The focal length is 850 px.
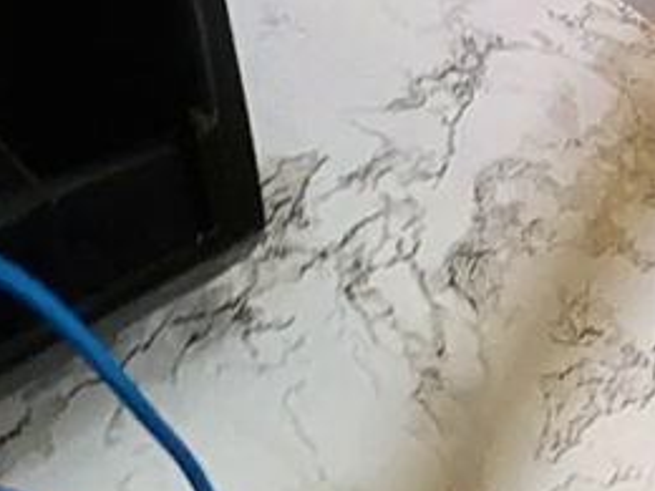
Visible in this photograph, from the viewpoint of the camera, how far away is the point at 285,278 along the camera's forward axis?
0.20 meters

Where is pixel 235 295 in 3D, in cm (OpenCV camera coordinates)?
(-2.0, 1.1, 18.7)

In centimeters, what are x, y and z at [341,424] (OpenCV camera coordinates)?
(0.3, 3.7, 17.5)

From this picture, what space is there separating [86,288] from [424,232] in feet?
0.39

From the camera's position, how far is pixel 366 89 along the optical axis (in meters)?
0.27

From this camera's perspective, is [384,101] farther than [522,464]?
Yes

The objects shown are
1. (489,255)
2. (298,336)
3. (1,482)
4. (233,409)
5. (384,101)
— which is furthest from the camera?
(384,101)

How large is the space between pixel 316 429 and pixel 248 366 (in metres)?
0.02

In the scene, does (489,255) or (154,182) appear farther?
(489,255)

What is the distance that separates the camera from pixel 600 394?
8.45 inches

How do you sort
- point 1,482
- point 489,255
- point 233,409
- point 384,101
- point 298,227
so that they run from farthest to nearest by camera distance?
point 384,101
point 489,255
point 298,227
point 233,409
point 1,482

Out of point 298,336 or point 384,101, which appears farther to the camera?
point 384,101

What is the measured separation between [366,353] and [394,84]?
0.386ft

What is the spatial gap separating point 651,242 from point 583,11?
176mm

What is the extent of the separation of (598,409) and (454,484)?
0.184 feet

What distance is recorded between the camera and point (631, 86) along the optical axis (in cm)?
36.4

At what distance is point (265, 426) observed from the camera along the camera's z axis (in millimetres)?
166

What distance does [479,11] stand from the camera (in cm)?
35.1

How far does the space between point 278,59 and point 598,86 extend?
15.8 centimetres

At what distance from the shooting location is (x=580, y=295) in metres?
0.24

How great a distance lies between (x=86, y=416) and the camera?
5.99 inches

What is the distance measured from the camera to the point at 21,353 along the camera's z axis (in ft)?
0.39

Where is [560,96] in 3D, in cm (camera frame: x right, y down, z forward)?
(9.2, -5.9, 32.4)
